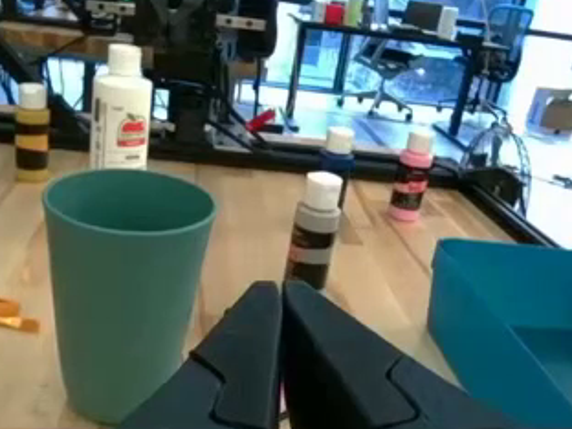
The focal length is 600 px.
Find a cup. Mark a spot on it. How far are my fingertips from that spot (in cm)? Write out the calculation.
Where the fingertips would meet: pixel (292, 314), depth ≈ 10.9 cm
Cup: pixel (131, 217), depth ≈ 32.2 cm
Forward = object depth - fingertip depth = 32.2 - 10.9 = 21.3 cm
Right of the fingertips ≈ -6.6 cm
Down from the fingertips ≈ -1.6 cm
Straight-line distance = √(forward² + right² + down²) = √(21.3² + (-6.6)² + (-1.6)²) = 22.4 cm
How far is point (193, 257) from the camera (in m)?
0.283
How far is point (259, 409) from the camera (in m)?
0.063
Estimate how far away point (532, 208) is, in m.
3.292
